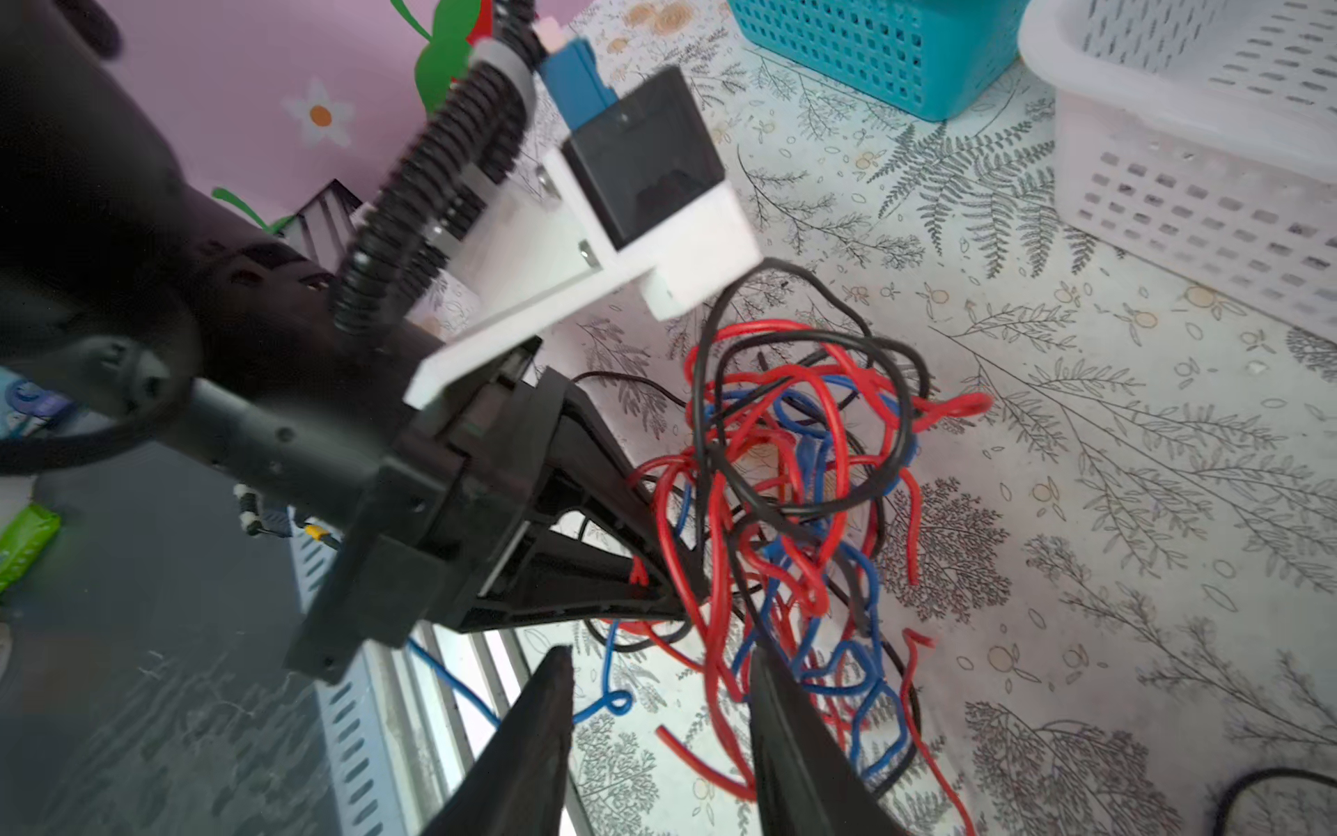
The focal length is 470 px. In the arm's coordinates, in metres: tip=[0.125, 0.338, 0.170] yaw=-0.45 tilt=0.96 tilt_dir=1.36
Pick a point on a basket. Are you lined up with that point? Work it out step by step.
Basket: pixel (1195, 129)
Where the gripper would land, going straight down: (697, 667)
Error right in the picture ≈ 0.165 m
Error up in the picture ≈ 0.141 m
Picture right, in the arm's axes = (cos(yaw), sin(yaw)) = (cos(-0.45), sin(-0.45)) = (0.900, -0.435)
Picture up, in the arm's axes = (-sin(yaw), cos(yaw)) = (0.435, 0.900)
Move = error right × picture right + error up × picture up = 0.165 × (0.900, -0.435) + 0.141 × (0.435, 0.900) = (0.210, 0.055) m
New position = tip + move = (0.125, 0.338) + (0.210, 0.055) = (0.335, 0.393) m
Length of the move = √(0.210² + 0.055²) = 0.217 m
Lined up (within 0.02 m)? 0.217 ≥ 0.02, so no
